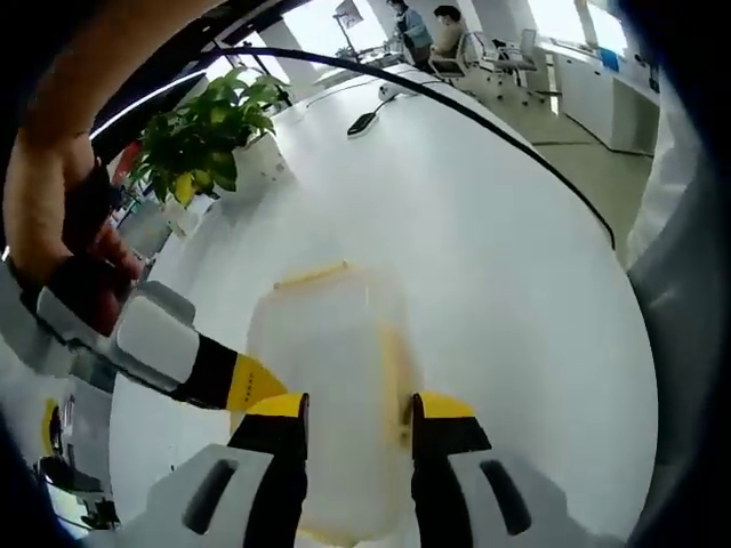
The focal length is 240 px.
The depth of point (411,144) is 0.359 meters.
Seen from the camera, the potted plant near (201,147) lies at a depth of 0.332 meters.
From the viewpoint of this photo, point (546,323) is 0.148 meters away.
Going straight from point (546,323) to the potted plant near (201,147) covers 0.568 meters.
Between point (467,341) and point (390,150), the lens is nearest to point (467,341).
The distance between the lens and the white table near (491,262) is 0.197 meters.
